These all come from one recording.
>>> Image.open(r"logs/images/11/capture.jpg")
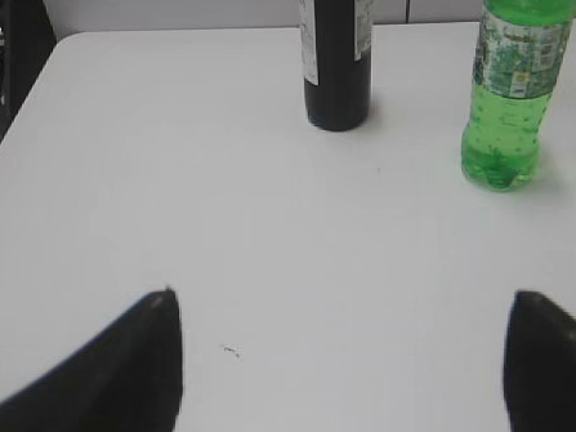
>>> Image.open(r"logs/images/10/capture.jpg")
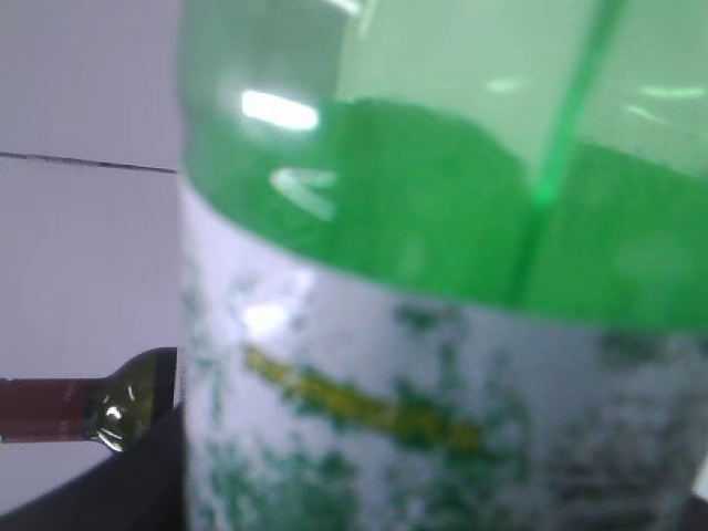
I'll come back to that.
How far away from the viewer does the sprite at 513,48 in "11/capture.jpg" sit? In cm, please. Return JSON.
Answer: {"answer_cm": 39.9}
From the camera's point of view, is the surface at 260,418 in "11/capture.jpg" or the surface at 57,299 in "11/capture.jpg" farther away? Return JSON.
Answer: {"answer": "surface at 57,299 in \"11/capture.jpg\""}
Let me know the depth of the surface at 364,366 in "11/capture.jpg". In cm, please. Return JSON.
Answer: {"answer_cm": 37.8}
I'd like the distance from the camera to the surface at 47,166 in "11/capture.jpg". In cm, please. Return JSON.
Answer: {"answer_cm": 51.6}
